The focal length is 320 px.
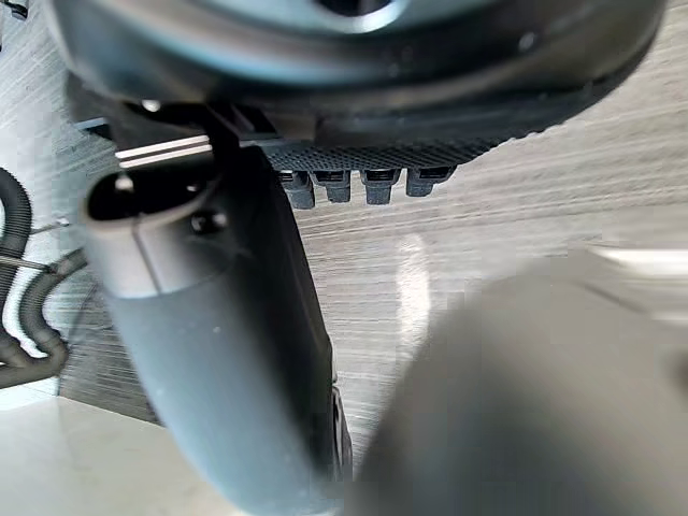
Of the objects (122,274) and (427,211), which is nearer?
(122,274)

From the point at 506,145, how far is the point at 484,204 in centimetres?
10.9

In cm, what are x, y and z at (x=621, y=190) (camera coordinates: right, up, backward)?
(42.2, 11.2, -50.5)

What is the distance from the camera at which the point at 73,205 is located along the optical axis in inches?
45.45

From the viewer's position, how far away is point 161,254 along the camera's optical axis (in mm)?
42

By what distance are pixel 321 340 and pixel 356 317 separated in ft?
2.125

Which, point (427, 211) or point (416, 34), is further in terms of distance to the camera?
point (427, 211)

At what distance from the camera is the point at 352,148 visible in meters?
0.069

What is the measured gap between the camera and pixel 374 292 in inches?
27.36

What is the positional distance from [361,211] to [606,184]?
43.0 cm

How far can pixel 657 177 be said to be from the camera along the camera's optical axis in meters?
0.484

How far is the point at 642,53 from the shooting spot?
0.052 metres

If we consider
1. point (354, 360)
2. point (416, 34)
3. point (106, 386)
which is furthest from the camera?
point (106, 386)

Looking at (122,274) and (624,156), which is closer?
(122,274)

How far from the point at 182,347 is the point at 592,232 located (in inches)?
24.90

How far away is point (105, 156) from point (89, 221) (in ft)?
4.384

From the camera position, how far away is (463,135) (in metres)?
0.062

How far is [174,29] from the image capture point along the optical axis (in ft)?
0.129

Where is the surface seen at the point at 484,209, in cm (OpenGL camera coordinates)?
(24.3, 9.8, -59.5)

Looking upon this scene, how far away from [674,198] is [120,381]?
149.0 centimetres

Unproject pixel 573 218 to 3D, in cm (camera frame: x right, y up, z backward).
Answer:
(36.5, 7.2, -53.4)

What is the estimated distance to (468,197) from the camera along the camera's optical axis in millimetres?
608

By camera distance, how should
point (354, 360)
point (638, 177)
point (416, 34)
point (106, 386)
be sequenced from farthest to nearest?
point (106, 386) → point (354, 360) → point (638, 177) → point (416, 34)
